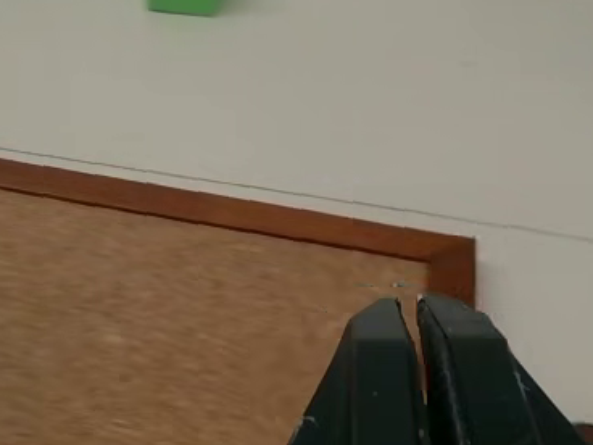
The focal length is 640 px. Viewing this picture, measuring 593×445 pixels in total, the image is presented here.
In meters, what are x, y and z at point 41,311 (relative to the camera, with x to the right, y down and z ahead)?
(-0.082, 0.029, 0.208)

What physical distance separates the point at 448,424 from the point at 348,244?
174 millimetres

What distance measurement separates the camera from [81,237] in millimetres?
238

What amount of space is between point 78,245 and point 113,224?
0.64 inches

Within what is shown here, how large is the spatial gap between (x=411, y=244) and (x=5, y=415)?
146 mm

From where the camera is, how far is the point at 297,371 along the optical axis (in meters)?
0.191

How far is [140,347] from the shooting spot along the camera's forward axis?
197 mm

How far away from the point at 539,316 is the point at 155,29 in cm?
31.1

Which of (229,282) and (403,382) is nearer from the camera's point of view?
(403,382)

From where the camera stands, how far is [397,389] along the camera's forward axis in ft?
0.223

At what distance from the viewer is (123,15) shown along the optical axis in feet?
1.448

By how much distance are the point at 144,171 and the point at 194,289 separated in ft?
0.312

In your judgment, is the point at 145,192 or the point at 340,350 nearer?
the point at 340,350

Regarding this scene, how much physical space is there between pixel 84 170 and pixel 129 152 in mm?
23

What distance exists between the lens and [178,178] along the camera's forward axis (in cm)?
29.2

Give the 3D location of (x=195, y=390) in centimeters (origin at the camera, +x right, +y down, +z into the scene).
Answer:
(-2.9, 4.9, 18.4)

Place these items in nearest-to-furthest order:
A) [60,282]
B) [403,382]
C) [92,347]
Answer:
1. [403,382]
2. [92,347]
3. [60,282]

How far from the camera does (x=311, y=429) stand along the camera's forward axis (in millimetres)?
67

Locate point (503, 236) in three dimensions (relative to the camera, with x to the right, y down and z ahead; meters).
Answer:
(0.088, 0.006, 0.266)

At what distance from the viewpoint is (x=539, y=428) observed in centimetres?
6.4

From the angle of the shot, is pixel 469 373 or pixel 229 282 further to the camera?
pixel 229 282

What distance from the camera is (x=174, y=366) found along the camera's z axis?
0.627 ft

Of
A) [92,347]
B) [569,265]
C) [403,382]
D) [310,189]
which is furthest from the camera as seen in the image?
[310,189]
